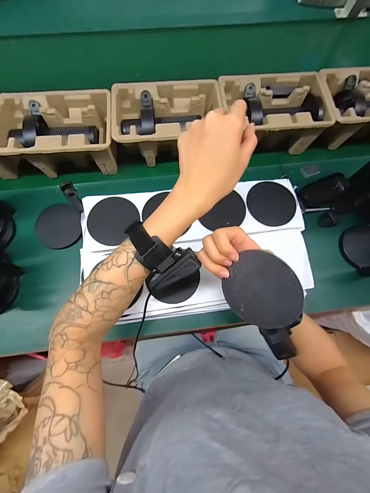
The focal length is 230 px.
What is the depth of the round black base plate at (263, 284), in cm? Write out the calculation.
Opposite edges: (222, 290), (303, 290)
Actual size ≈ 9.4 cm
Size in pixels = 303 - 222 = 81 px
Distance from the camera = focal length * actual size / size in pixels = 230 * 9.4 / 81 = 26.7 cm
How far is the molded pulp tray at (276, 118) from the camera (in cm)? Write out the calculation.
Opposite edges: (223, 105), (329, 105)
Actual size ≈ 24.7 cm
Size in pixels = 329 - 223 = 106 px
Distance from the camera = focal length * actual size / size in pixels = 230 * 24.7 / 106 = 53.6 cm
